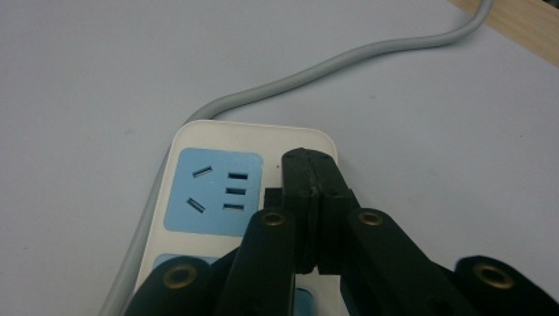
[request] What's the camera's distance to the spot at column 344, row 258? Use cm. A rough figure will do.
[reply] 7 cm
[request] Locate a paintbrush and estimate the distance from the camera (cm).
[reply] I can't see the paintbrush here.
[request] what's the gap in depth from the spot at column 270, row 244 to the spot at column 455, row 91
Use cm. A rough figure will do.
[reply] 11 cm
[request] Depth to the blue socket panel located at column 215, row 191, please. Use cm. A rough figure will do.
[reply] 11 cm
